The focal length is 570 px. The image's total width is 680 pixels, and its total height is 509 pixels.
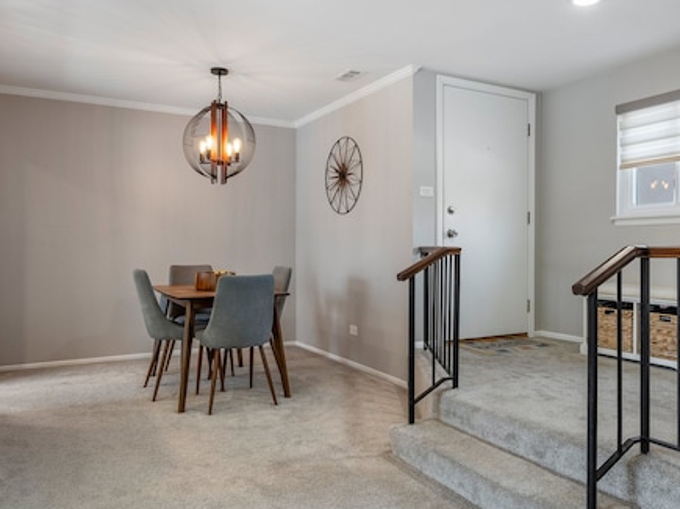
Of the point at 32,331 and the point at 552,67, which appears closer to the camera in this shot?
the point at 552,67

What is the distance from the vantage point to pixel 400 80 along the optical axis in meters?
4.35

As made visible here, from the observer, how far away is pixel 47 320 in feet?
16.9

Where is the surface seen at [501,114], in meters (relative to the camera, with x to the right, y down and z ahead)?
(1.34, -1.16, 4.63)

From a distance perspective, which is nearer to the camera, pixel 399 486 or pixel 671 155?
pixel 399 486

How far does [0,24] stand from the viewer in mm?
3579

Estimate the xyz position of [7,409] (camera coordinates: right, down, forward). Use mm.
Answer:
(-2158, 1013, 3805)

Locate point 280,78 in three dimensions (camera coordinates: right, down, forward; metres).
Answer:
(-0.47, -1.41, 4.58)

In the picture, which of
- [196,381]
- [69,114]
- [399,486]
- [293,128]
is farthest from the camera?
[293,128]

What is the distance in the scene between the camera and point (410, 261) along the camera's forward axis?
13.9 feet

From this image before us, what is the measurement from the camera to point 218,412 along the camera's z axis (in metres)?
3.67

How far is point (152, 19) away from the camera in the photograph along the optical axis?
3.44 m

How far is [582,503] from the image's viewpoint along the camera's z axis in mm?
1990

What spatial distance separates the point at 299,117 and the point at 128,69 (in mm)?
1935

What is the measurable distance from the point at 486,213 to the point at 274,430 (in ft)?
7.99

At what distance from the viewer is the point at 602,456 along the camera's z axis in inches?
83.6

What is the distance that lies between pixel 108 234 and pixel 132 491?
3304 millimetres

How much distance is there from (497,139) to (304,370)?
8.36 ft

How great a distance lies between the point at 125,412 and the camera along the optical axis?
12.1 feet

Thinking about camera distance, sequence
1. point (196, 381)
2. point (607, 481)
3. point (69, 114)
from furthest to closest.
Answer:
point (69, 114), point (196, 381), point (607, 481)

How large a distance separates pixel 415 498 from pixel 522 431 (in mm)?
556

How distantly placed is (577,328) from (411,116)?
2163 mm
